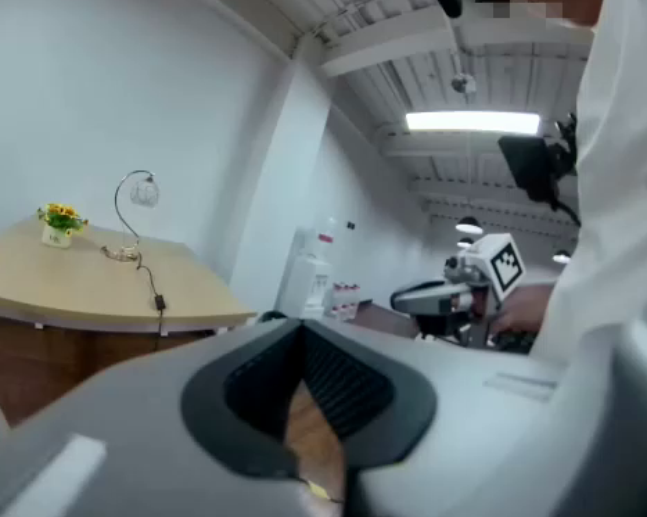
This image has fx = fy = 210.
What's the distance from my viewpoint to pixel 376,236?
A: 38.1 feet
B: 20.9 feet
C: 11.5 feet
Answer:
C: 11.5 feet
Depth of pixel 356,85 from the viewer?
A: 6.3 feet
B: 3.3 feet
C: 11.8 feet
Answer:
A: 6.3 feet
Guess how far pixel 347,226 is from the lens.
A: 9.1 feet
B: 19.7 feet
Answer:
A: 9.1 feet
is pixel 238,176 behind pixel 402,270 depth-wise
A: Yes
B: No
Answer:
B: No
how far away is pixel 187,318 from the camera in this shot
A: 0.4 feet
B: 0.8 feet
C: 3.7 feet
D: 1.7 feet
Answer:
D: 1.7 feet
Report the depth value at pixel 445,132.
A: 2.6 feet
B: 1.5 feet
C: 7.9 feet
D: 4.5 feet
Answer:
C: 7.9 feet
